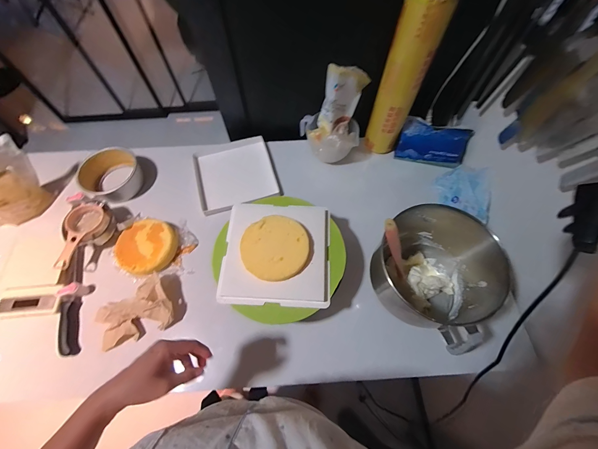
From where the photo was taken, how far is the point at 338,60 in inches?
32.28

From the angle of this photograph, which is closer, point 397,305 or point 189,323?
point 397,305

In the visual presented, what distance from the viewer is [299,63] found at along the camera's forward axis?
78.8cm

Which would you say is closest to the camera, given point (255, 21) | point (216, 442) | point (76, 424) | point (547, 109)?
point (216, 442)

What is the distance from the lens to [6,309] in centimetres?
64.1

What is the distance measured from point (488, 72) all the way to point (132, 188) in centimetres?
101.5

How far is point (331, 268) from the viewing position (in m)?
0.573

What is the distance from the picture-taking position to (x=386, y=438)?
1097mm

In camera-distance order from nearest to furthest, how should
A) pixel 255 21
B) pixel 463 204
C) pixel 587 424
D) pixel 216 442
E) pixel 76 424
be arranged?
pixel 587 424 → pixel 216 442 → pixel 76 424 → pixel 255 21 → pixel 463 204

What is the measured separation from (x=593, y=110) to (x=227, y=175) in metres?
0.841

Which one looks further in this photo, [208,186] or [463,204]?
[208,186]

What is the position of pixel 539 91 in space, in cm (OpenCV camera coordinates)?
(49.8, -27.5, 54.6)

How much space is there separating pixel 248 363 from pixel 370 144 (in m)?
0.701

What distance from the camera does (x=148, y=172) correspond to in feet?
2.623

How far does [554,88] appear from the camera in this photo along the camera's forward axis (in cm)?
51.5

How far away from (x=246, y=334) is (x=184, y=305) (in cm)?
16.9

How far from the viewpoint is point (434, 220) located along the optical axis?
1.905 ft

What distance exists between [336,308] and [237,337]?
0.806 feet

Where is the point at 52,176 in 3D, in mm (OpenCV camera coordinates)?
(-794, -155, 851)

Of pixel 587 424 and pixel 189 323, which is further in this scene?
pixel 189 323

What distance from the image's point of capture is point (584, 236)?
0.270 meters

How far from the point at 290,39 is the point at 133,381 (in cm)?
83.4

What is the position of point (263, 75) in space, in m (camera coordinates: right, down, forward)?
(-0.103, -0.426, 0.755)
